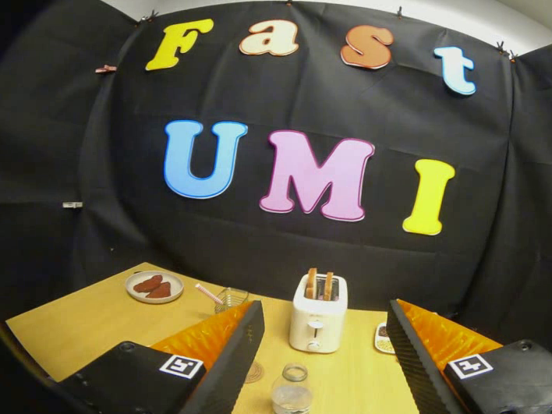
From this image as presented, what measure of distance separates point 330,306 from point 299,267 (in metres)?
0.35

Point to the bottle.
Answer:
(291, 397)

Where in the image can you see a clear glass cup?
(231, 298)

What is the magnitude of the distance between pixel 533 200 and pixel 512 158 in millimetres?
215

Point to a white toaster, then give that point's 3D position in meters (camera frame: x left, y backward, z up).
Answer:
[318, 314], at (-0.077, -0.479, -0.254)

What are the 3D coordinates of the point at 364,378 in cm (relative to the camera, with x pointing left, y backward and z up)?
(-15.9, -39.8, -41.9)

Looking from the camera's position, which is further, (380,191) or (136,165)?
(136,165)

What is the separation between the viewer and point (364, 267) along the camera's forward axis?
798 millimetres

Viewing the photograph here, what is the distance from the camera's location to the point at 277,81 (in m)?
0.80

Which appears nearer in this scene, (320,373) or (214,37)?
(320,373)

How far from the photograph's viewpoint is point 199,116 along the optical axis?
2.825 feet

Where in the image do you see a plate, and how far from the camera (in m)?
[154, 287], 0.724 m

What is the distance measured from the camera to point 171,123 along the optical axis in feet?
2.90

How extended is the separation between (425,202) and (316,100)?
1.767ft

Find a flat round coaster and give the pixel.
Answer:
[253,372]

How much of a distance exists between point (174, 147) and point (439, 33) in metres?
1.22

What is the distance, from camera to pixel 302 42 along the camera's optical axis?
772 mm

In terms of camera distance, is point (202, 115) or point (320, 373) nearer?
point (320, 373)

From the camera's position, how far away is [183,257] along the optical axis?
3.051 feet

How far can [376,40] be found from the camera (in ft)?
2.39

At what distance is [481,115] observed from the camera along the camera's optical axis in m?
0.67

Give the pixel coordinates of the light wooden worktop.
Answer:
[81,327]

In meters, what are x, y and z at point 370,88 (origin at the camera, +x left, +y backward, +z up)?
(-0.305, -0.746, 0.472)
